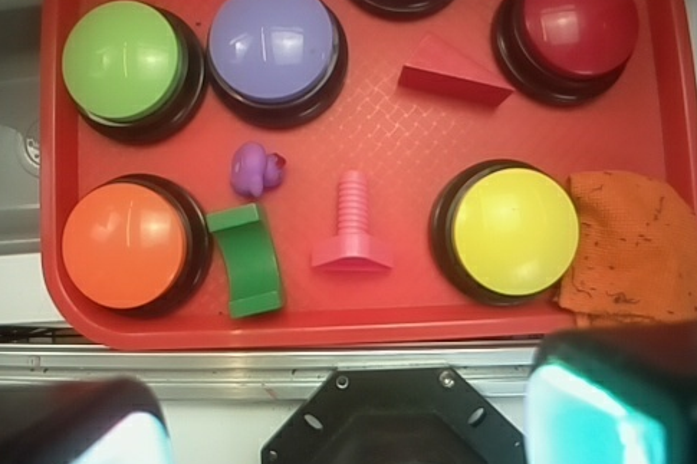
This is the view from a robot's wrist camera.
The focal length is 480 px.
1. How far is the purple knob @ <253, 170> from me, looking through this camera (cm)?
It's roughly 27.3 cm from the lens.
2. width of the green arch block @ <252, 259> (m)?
0.031 m or so.
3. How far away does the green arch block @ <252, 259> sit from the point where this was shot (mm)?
I'd estimate 277 mm.
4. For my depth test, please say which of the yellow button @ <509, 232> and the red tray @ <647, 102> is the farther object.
It would be the red tray.
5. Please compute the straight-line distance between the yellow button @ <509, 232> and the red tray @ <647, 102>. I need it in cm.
Roughly 14.8 cm in a straight line.
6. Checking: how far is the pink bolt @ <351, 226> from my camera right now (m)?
The camera is 0.276 m from the pink bolt @ <351, 226>.
